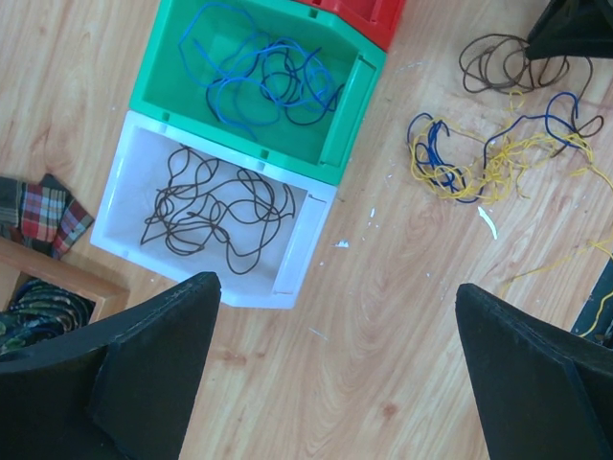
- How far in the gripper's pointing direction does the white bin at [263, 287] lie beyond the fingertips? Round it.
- That'd be 0.12 meters.
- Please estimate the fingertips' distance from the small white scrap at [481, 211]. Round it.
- 0.27 meters, roughly.
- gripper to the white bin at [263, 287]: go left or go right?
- Should be left.
